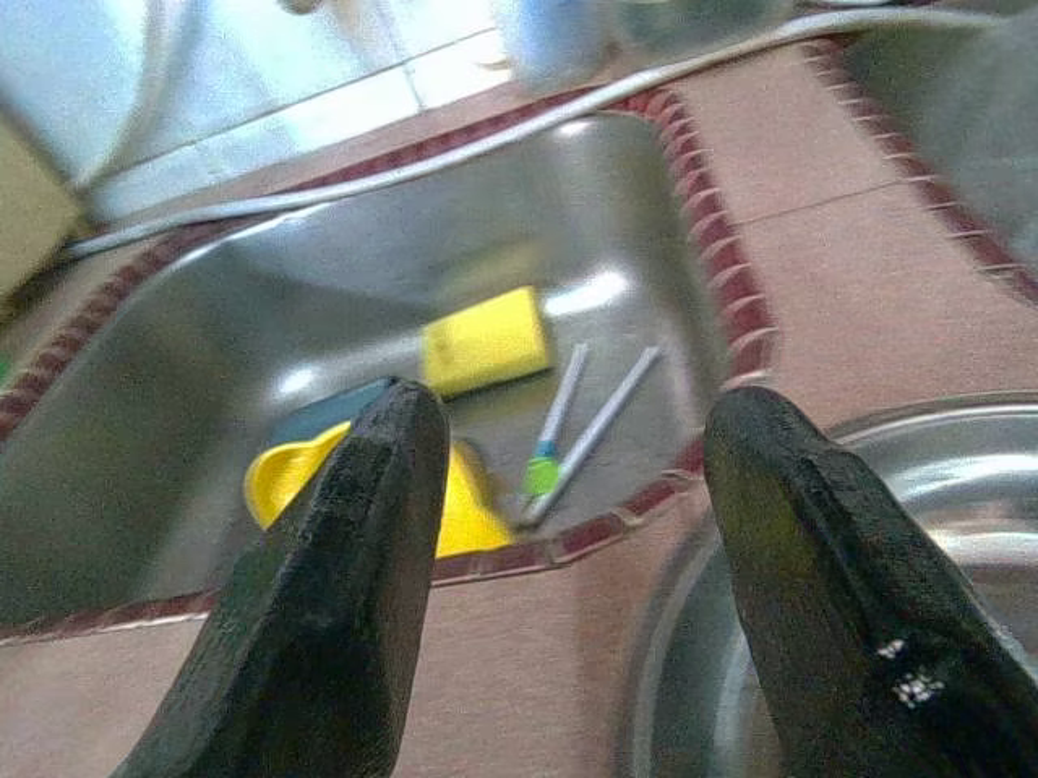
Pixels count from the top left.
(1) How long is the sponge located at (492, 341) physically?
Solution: 3.7 in
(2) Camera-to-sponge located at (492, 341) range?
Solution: 18.8 in
